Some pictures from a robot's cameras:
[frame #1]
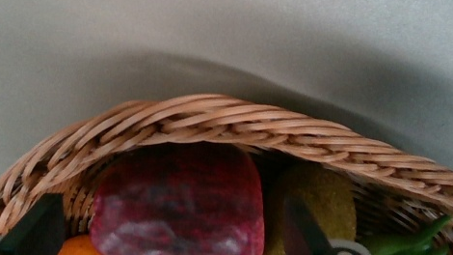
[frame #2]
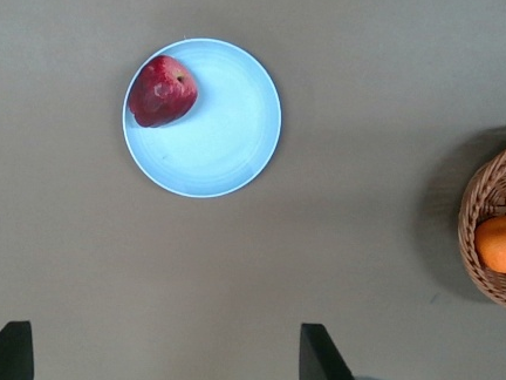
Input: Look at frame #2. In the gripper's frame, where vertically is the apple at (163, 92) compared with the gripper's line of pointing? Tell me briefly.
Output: Should be 5 inches up.
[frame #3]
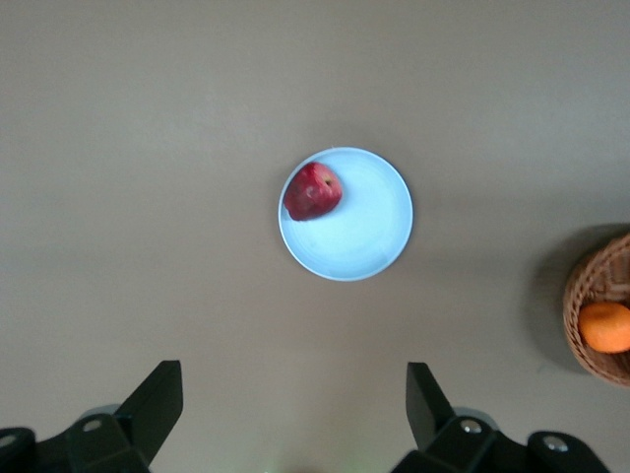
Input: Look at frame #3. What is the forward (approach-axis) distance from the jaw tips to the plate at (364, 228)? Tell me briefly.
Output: The plate at (364, 228) is 17 inches ahead.
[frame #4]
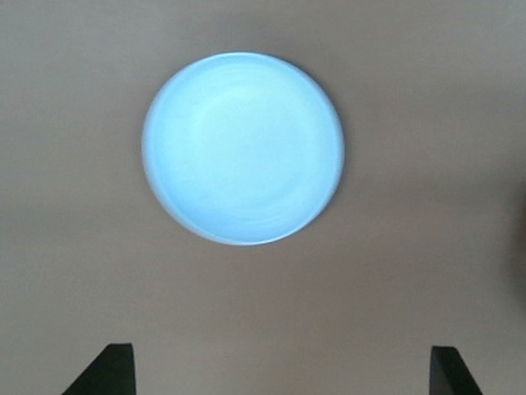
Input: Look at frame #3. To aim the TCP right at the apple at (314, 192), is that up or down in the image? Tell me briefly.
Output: Camera frame says up.
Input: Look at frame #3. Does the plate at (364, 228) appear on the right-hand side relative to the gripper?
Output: yes
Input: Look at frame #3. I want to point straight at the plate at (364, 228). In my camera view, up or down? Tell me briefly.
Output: In the picture, up.
